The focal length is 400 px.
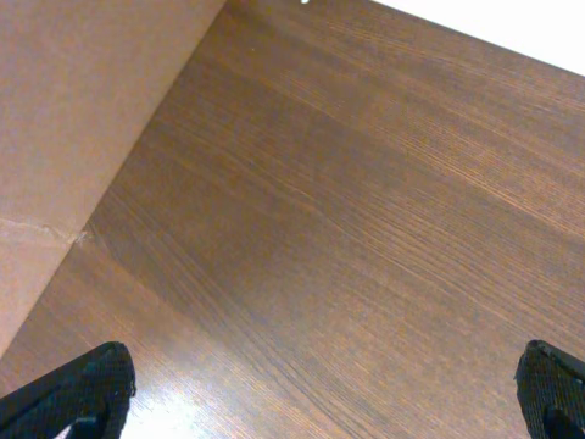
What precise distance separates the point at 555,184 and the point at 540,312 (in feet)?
0.40

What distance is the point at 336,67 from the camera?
0.46 m

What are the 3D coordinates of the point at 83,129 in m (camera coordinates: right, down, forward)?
(-0.239, -0.103, 0.477)

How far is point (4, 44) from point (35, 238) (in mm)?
221

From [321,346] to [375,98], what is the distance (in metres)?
0.27

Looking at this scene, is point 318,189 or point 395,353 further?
point 318,189

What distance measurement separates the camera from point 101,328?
49.8 centimetres

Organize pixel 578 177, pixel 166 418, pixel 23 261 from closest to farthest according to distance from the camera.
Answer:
pixel 578 177 < pixel 166 418 < pixel 23 261

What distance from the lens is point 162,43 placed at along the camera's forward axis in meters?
0.50

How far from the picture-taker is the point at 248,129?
1.591ft

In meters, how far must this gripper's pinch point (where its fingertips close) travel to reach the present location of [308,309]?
0.32

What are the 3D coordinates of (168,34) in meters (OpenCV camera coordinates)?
(-0.151, -0.227, 0.501)

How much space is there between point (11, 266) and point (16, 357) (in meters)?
0.13

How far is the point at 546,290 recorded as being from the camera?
337mm

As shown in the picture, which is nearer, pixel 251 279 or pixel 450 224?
pixel 450 224

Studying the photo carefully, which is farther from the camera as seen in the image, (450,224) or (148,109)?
(148,109)

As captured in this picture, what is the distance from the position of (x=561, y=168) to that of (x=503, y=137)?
0.06 m

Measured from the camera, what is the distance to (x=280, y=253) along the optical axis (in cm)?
43.6

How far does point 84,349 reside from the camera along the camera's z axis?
50.1 cm

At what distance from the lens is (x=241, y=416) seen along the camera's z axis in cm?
41.3

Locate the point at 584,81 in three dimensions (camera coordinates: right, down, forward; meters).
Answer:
(0.288, -0.137, 0.362)

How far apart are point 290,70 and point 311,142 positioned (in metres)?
0.10

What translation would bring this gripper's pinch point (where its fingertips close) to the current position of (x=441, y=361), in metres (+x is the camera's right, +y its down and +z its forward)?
(0.131, 0.099, 0.261)

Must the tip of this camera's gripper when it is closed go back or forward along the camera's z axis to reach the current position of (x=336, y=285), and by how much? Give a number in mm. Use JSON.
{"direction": "forward", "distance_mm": 312}

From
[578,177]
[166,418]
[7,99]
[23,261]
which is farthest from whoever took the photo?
[23,261]

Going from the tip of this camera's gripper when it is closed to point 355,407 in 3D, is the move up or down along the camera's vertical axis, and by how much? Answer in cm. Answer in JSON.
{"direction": "down", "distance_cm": 14.7}

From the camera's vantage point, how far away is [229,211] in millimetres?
469
